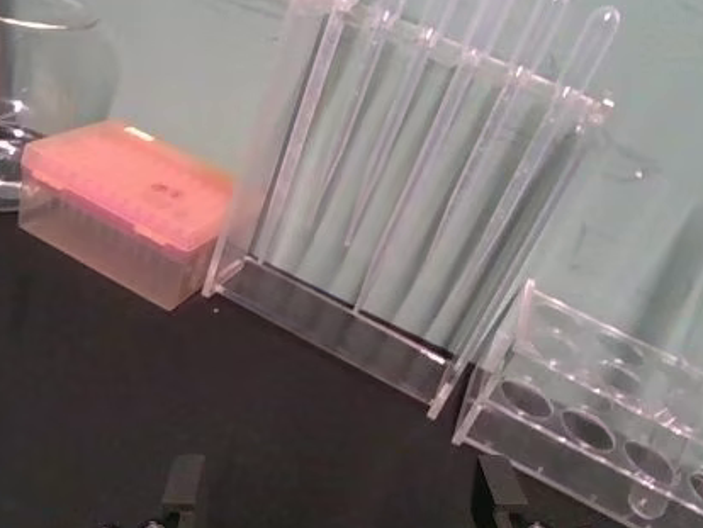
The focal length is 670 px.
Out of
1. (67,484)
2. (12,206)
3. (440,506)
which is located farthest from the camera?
(12,206)

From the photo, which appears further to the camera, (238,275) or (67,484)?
(238,275)

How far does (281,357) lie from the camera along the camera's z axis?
375 millimetres

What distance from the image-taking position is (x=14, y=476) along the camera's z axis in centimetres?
25.2

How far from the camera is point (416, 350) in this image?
423 millimetres

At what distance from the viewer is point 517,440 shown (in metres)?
0.365

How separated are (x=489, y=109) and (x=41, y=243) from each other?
0.268 metres

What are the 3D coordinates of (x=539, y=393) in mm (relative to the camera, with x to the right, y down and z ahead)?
(106, 74, 388)

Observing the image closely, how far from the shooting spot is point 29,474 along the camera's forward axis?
25.5cm

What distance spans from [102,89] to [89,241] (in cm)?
13.0

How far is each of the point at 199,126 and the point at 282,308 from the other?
13.3 centimetres

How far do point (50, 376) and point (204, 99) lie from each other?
20.7 cm

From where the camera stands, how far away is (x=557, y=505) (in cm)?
34.8

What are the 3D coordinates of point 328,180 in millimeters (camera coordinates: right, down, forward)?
(-15, -52, 418)

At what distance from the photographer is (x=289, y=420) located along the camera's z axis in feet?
1.098

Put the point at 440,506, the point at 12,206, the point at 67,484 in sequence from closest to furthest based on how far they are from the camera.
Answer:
the point at 67,484 → the point at 440,506 → the point at 12,206

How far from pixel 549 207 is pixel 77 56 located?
0.908 feet

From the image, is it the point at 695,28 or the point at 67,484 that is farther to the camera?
the point at 695,28

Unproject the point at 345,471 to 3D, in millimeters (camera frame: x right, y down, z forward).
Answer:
(-3, 99, 320)

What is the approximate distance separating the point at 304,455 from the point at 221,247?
0.437ft

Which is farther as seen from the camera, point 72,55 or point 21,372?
point 72,55

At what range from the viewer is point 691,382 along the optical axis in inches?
14.94

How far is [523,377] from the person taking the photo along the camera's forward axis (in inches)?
15.18
